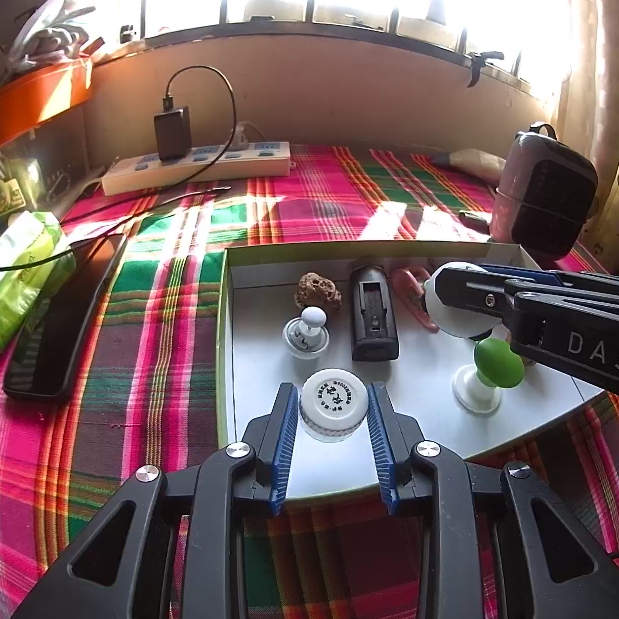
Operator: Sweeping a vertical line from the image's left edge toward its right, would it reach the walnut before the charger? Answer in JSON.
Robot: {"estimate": "no"}
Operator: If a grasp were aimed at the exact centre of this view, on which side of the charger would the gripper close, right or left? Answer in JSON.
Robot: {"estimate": "right"}
